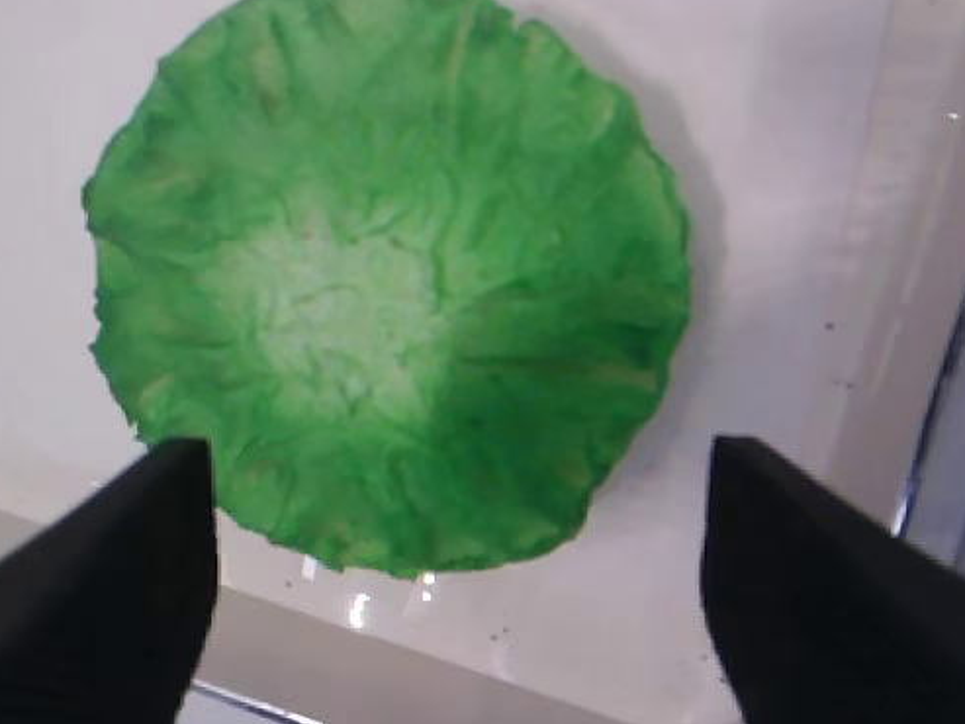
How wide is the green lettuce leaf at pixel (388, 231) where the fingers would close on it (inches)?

4.5 inches

